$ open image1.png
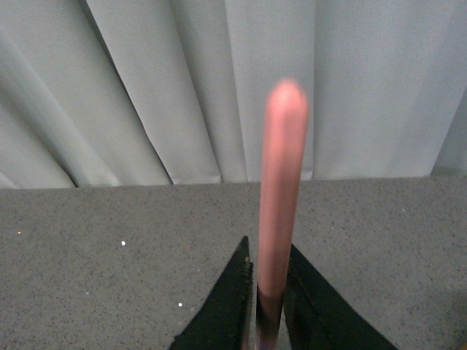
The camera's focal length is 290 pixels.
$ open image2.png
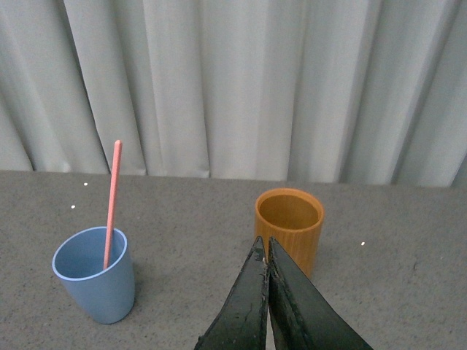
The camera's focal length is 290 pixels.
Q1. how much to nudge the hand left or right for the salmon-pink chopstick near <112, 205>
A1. 5.2 inches left

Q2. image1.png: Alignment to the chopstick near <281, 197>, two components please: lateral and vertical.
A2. 0.1 inches right, 1.3 inches up

